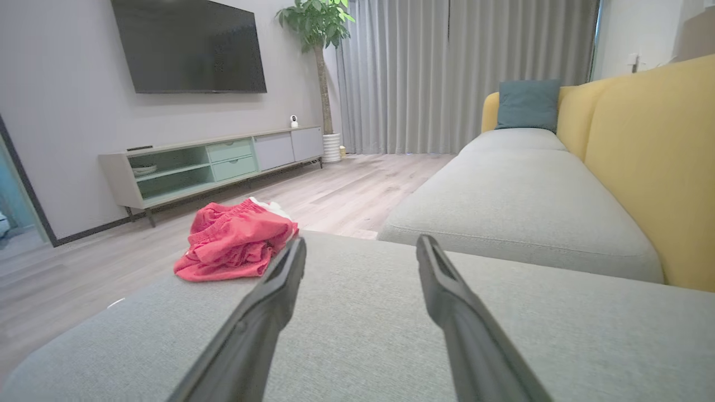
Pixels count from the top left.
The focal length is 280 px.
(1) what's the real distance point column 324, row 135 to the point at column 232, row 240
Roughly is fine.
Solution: 3.2m
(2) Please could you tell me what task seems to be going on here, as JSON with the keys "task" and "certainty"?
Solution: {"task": "possibly picking up or tidying the crumpled red cloth on the grey upholstered surface", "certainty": "low, as the gripper is open and not holding anything"}
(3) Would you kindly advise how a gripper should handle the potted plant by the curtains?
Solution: It is best to hold it steady by its pot and keep it upright, taking care not to pull on the leaves or trunk.
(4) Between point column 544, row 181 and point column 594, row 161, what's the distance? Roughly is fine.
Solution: 0.5m
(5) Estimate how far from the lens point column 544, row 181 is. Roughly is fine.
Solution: 0.8m
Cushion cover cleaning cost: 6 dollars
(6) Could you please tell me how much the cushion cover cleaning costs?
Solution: The cushion cover cleaning costs 6 dollars.
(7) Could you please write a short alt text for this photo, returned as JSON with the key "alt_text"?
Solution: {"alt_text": "A living room seen from between two dark gripper fingers, with a grey and yellow sofa, crumpled fabric, a wall-mounted TV and a potted plant."}
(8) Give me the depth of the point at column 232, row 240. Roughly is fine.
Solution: 0.4m
